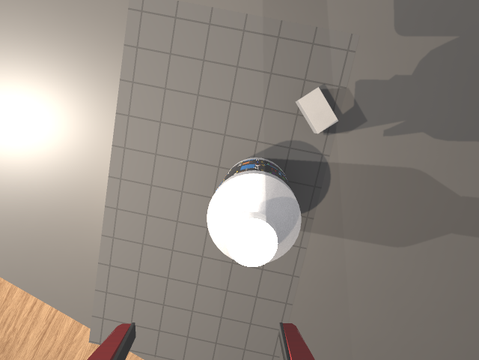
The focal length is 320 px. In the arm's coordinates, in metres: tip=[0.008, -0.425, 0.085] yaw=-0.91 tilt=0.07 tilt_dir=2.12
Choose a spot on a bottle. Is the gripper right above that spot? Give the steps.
Bottle: pixel (254, 213)
Going straight down, the gripper lands at: (238, 209)
Error right in the picture ≈ 0.011 m
Error up in the picture ≈ 0.001 m
Picture right, in the arm's axes = (cos(yaw), sin(yaw)) = (cos(-0.91), sin(-0.91)) = (0.614, -0.790)
Picture up, in the arm's axes = (-sin(yaw), cos(yaw)) = (0.790, 0.614)
Move = error right × picture right + error up × picture up = 0.011 × (0.614, -0.790) + 0.001 × (0.790, 0.614) = (0.008, -0.008) m
New position = tip + move = (0.008, -0.425) + (0.008, -0.008) = (0.016, -0.433) m
Length of the move = √(0.008² + (-0.008)²) = 0.011 m
Lined up (within 0.02 m)? 0.011 < 0.02, so yes
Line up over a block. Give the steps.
Block: pixel (316, 111)
Going straight down, the gripper lands at: (238, 209)
Error right in the picture ≈ 0.064 m
Error up in the picture ≈ 0.064 m
Picture right, in the arm's axes = (cos(yaw), sin(yaw)) = (cos(-0.91), sin(-0.91)) = (0.614, -0.790)
Picture up, in the arm's axes = (-sin(yaw), cos(yaw)) = (0.790, 0.614)
Move = error right × picture right + error up × picture up = 0.064 × (0.614, -0.790) + 0.064 × (0.790, 0.614) = (0.090, -0.011) m
New position = tip + move = (0.008, -0.425) + (0.090, -0.011) = (0.098, -0.436) m
Length of the move = √(0.090² + (-0.011)²) = 0.091 m
Already lined up (within 0.02 m)? 0.091 ≥ 0.02, so no
